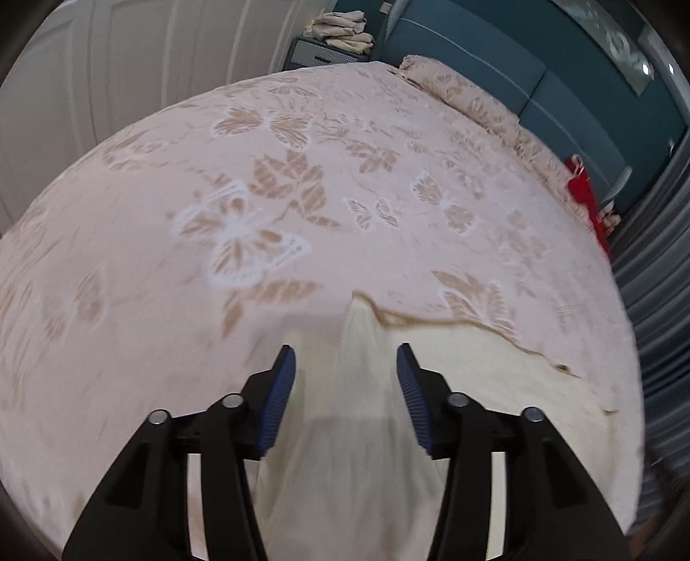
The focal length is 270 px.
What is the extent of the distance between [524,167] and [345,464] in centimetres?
132.4

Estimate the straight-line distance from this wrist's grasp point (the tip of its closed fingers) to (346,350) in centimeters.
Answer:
6.6

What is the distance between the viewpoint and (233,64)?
889mm

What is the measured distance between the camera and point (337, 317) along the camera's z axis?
20.8cm

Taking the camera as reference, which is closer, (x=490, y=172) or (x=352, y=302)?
(x=352, y=302)

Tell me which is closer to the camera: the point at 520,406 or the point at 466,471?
the point at 466,471

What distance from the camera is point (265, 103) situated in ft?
1.142

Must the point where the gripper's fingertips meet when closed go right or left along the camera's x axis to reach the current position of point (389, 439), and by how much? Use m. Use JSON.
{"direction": "right", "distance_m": 0.031}

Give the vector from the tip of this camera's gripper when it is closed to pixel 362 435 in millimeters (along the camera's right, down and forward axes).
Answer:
(12, 72, 31)

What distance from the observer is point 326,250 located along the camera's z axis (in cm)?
23.9

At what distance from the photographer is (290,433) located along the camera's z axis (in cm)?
14.8

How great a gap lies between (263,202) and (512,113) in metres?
1.548

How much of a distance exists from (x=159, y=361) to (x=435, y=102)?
3.971ft

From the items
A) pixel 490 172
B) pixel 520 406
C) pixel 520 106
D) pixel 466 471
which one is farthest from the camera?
pixel 520 106

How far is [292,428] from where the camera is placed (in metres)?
0.150

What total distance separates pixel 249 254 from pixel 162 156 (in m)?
0.172

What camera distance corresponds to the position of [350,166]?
330 mm

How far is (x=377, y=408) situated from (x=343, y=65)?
3.330 ft

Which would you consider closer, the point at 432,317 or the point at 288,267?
the point at 288,267

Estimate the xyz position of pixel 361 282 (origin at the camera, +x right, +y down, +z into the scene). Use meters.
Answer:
(0.014, 0.001, 0.236)

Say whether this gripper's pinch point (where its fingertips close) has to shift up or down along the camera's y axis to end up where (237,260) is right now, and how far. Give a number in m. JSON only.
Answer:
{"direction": "up", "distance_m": 0.051}

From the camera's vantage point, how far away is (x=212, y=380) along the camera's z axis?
146 mm

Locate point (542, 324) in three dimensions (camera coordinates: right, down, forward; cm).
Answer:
(31.1, 6.9, 33.0)

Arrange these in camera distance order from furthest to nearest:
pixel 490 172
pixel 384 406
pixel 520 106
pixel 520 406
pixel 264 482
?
pixel 520 106 → pixel 490 172 → pixel 520 406 → pixel 384 406 → pixel 264 482

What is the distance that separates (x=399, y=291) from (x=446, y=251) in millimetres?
111

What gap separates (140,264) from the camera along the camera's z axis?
6.29 inches

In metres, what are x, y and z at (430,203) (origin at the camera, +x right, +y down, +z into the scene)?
(0.124, -0.112, 0.363)
